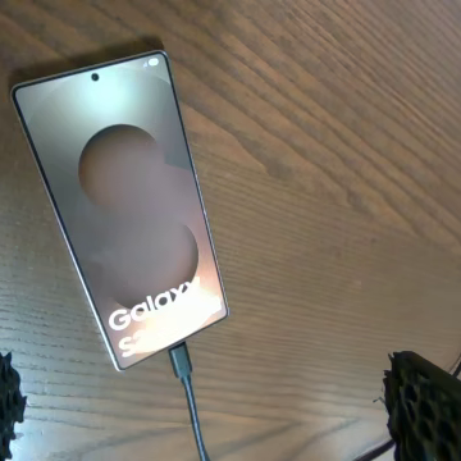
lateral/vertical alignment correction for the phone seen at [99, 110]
47 mm to the left, then 37 mm up.
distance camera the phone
Approximately 197 mm.
